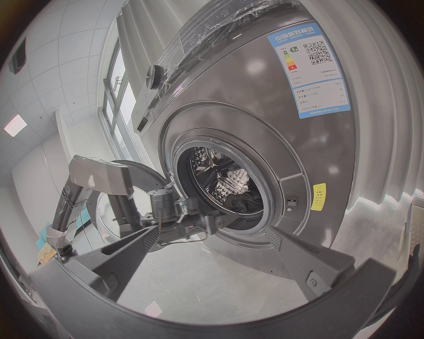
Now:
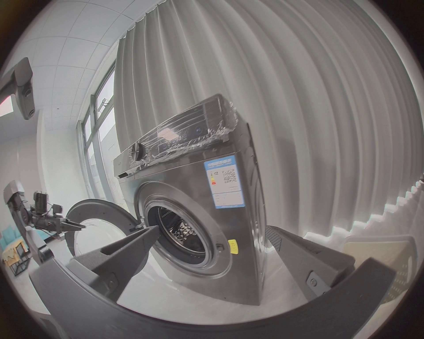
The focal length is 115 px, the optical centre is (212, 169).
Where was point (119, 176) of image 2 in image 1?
[139, 128]
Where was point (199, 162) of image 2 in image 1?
[257, 39]
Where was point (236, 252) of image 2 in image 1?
[319, 208]
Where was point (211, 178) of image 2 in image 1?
[285, 59]
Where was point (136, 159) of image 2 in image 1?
[152, 85]
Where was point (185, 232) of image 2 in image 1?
[224, 192]
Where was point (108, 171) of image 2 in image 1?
[137, 145]
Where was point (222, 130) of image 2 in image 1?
out of view
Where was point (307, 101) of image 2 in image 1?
out of view
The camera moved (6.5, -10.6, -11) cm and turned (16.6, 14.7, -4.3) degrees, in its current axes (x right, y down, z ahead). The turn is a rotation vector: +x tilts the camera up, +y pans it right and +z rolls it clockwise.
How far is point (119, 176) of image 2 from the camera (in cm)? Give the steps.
Same point in image 1: (139, 128)
Lens distortion: too large to triangulate
Depth ≈ 44.2 cm
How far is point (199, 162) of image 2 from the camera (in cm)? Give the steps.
Same point in image 1: (257, 39)
Lens distortion: too large to triangulate
Depth ≈ 24.6 cm
